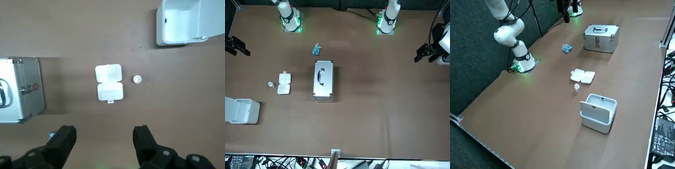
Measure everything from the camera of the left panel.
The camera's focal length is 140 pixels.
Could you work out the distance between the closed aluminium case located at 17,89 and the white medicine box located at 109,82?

13.5 in

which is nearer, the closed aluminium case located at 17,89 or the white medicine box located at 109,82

The closed aluminium case

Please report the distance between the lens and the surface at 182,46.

21.9 in

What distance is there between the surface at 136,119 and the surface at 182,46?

14.7 in

